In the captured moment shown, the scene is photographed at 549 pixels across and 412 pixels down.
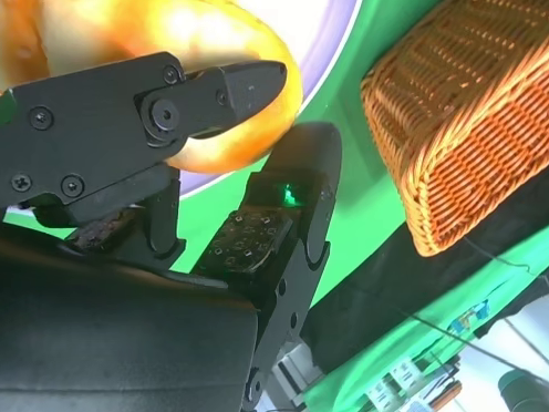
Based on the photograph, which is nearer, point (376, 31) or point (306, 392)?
point (376, 31)

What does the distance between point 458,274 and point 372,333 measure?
0.19 metres

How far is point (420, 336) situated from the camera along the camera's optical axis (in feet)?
2.46

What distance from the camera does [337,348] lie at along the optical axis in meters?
0.79

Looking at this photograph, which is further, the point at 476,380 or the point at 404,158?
the point at 476,380

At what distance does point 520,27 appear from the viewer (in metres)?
0.23

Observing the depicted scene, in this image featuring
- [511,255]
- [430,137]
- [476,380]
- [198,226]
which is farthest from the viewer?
[476,380]

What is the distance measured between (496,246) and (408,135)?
62.9 centimetres

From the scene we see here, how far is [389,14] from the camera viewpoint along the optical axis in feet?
0.81

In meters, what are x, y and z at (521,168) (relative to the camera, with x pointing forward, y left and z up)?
(0.361, -0.206, 0.031)

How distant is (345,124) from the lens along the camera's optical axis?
29.6 centimetres

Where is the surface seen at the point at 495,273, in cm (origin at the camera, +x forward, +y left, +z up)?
(76.3, -38.9, -11.8)

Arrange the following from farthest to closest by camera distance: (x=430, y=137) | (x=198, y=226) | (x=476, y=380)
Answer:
1. (x=476, y=380)
2. (x=198, y=226)
3. (x=430, y=137)

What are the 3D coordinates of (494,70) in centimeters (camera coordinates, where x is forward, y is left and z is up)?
(22.1, -11.3, 7.0)

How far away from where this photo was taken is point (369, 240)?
0.48 meters

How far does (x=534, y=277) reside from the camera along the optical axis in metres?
0.96

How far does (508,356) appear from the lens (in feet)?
5.04

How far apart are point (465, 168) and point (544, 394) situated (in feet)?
3.90

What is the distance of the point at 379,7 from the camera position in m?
0.24

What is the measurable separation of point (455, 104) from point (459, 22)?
0.227 ft

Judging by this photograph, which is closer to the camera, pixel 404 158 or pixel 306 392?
pixel 404 158

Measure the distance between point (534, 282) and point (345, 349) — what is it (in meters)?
0.56

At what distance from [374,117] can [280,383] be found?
2.100 ft
